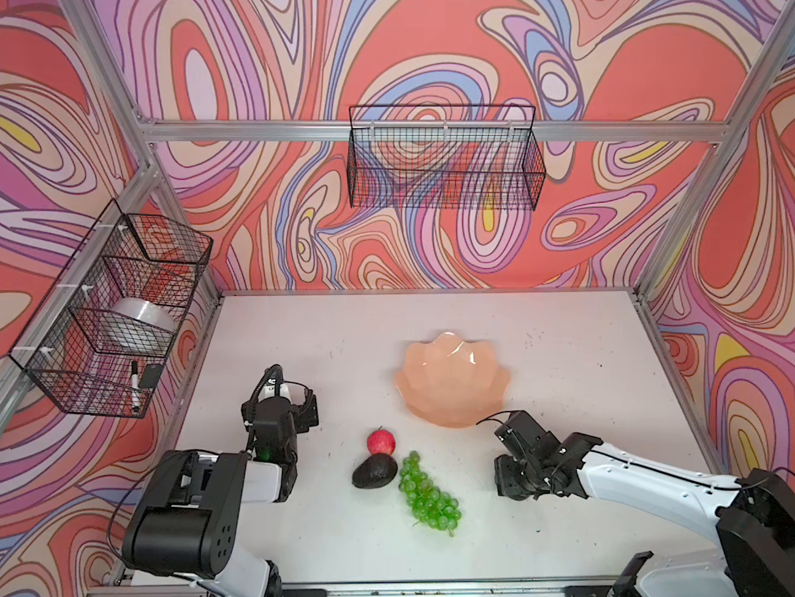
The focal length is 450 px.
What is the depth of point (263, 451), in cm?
73.7
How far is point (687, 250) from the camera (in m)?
1.10
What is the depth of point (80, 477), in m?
0.77
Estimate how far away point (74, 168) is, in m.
0.76
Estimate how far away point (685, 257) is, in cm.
110.9
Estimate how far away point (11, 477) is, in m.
0.63
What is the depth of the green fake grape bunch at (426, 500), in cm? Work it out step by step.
Edge pixels: (399, 472), (454, 527)
Actual size ~ 14.3 cm
Size in the image = sqrt((454 - 399)**2 + (527 - 472)**2) = 78 px
Depth = focal length * actual size / size in the image = 450 * 14.3 / 78 = 82.5 cm
